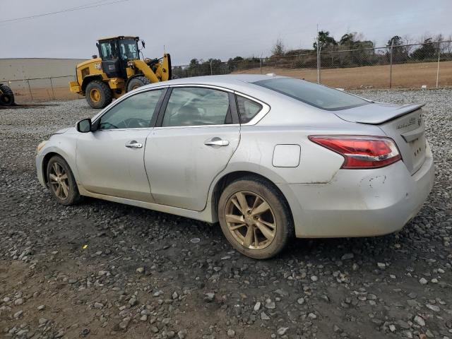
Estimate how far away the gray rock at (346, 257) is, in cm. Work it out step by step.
Edge pixels: (341, 257), (354, 256)
Physical size ~ 11.2 cm
Size in pixels = sqrt((354 - 341)**2 + (257 - 256)**2) = 13 px
Focal length ~ 390 px
Distance from the camera = focal length * physical size / size in pixels = 390 * 11.2 / 13 = 336.0 cm
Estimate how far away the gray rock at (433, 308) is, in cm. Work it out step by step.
Edge pixels: (425, 305), (440, 310)
Physical size ~ 10.1 cm
Size in pixels = sqrt((440 - 425)**2 + (310 - 305)**2) = 16 px
Distance from the camera = focal length * physical size / size in pixels = 390 * 10.1 / 16 = 246.2 cm
